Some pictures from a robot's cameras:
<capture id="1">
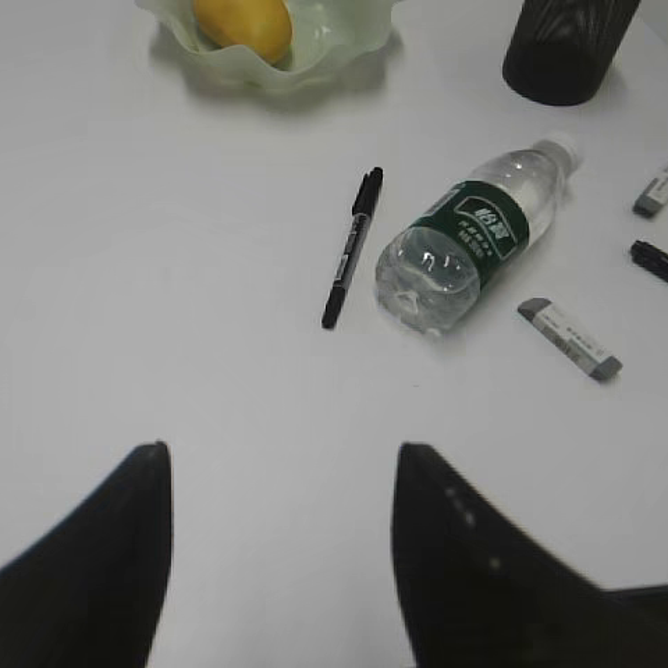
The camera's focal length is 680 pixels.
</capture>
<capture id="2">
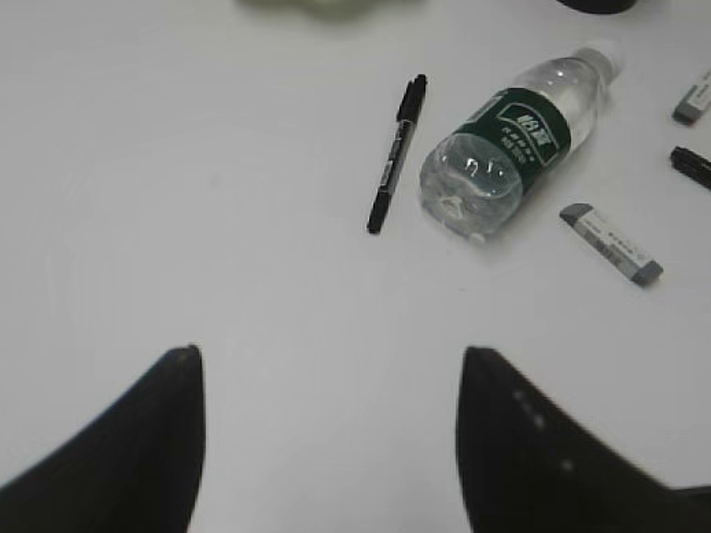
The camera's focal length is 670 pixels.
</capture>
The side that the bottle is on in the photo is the right.
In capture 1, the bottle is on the right.
